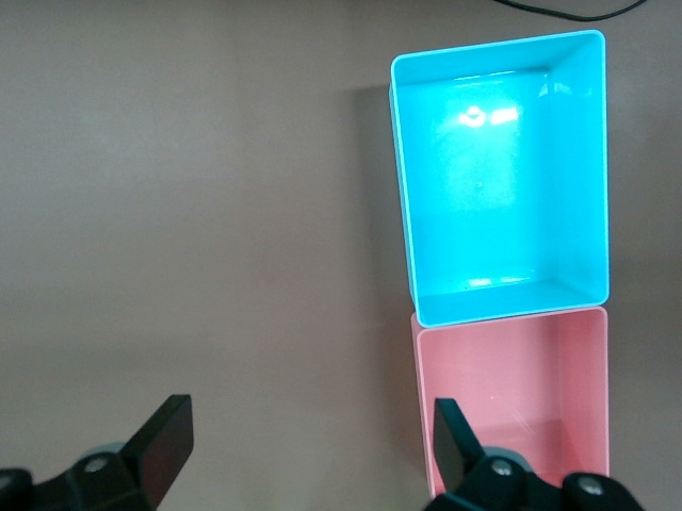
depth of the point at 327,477 65 centimeters
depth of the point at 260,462 65 centimeters
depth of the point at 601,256 50 centimeters
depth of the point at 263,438 64 centimeters
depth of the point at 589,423 58 centimeters
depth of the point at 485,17 54 centimeters
